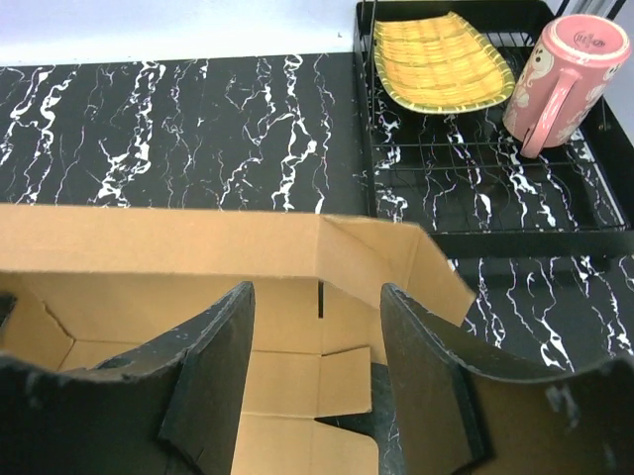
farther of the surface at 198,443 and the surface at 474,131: The surface at 474,131.
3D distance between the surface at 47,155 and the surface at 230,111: 24 cm.
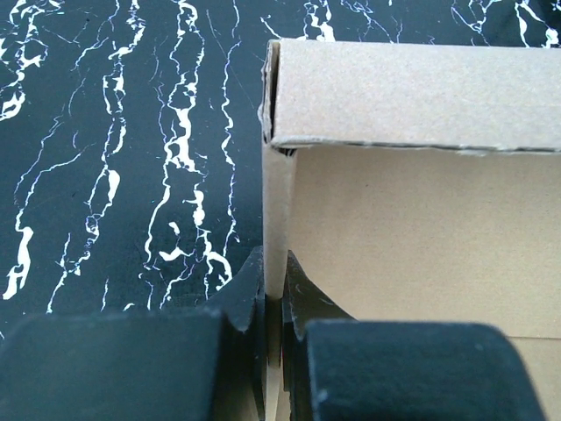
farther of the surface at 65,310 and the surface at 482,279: The surface at 65,310.
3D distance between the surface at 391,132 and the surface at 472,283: 15 cm.
